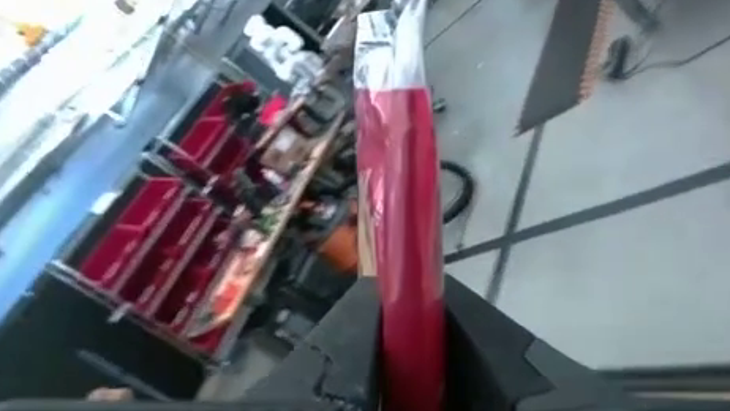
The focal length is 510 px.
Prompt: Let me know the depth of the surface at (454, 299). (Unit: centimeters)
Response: 9 centimeters

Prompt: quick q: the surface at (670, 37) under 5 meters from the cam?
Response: yes

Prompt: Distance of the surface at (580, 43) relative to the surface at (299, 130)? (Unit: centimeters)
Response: 188 centimeters

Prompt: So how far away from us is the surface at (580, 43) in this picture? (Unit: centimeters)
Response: 286 centimeters

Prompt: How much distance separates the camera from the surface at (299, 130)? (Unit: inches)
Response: 145 inches

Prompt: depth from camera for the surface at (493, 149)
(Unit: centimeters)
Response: 292 centimeters

